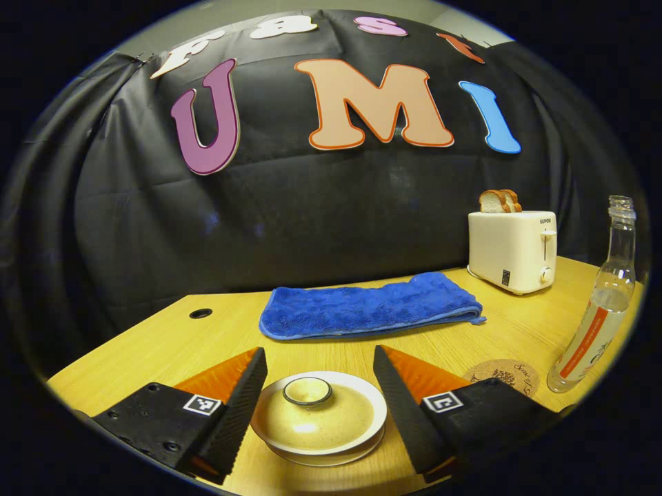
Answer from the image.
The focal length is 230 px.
Identify the one closer to the camera: the spot at (319, 246) or the wooden table near (168, 344).
Answer:
the wooden table near (168, 344)
the spot at (183, 321) further from lens than the folded blue towel near (365, 312)
Yes or no?
Answer:
yes
What's the distance to the spot at (189, 173) from the camera position?
Answer:
0.435 m
The spot at (395, 331) is how far from the camera?
Answer:
0.262 m
how far away is the spot at (486, 259) from the camera in this shot
Answer:
0.374 m
